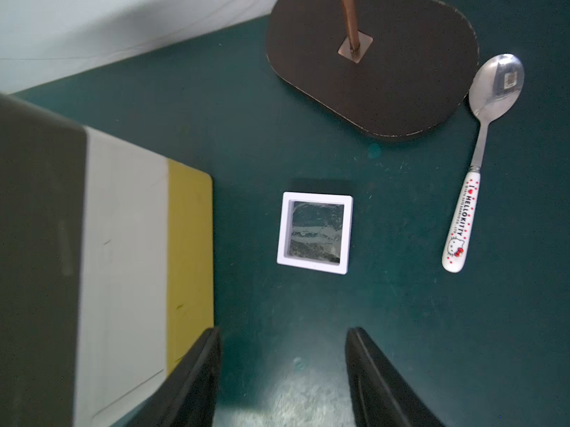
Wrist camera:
If you measured from the camera, how much farther would point (x=201, y=230) be than point (x=96, y=151)?
0.107 meters.
Please report the distance between the lens and point (x=156, y=303).
0.192 meters.
If you measured from the camera, would point (x=267, y=388) or point (x=444, y=64) be closer?
Point (x=444, y=64).
Work out whether point (x=289, y=316) or point (x=9, y=225) is the more distant one.
Point (x=289, y=316).
Measure the straight-line distance from point (x=289, y=316) to point (x=9, y=225).
0.224 meters.
